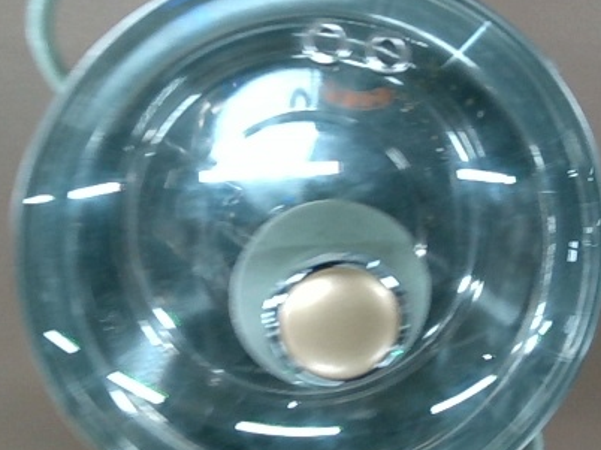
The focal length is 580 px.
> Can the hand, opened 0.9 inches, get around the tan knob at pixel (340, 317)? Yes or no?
No
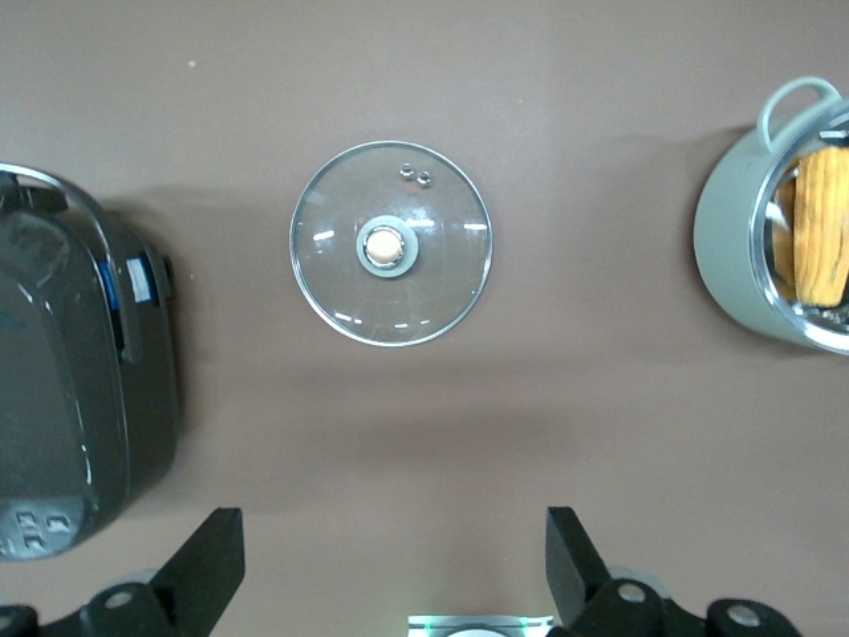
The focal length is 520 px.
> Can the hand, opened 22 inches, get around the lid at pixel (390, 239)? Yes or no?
Yes
